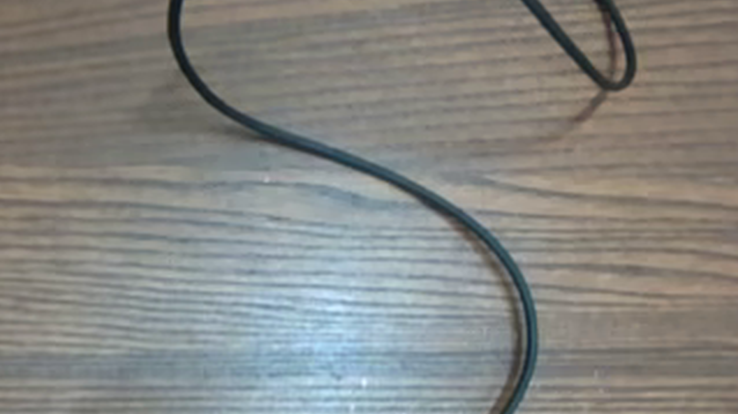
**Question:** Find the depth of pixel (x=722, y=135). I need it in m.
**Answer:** 0.357 m

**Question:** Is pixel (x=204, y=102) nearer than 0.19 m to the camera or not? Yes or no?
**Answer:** no

